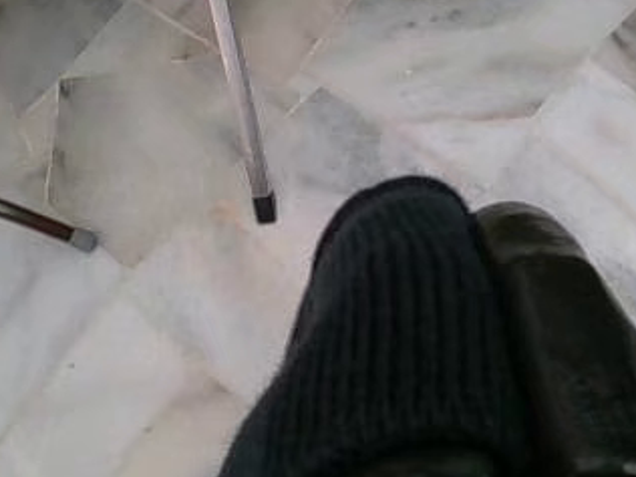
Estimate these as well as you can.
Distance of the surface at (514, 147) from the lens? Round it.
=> Approximately 0.88m.
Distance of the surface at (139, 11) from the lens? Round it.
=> Approximately 1.10m.
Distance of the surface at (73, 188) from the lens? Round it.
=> Approximately 0.97m.
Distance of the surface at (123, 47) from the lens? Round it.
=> Approximately 1.07m.
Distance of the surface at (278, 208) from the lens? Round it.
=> Approximately 0.90m.
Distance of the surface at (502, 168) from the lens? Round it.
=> Approximately 0.87m.
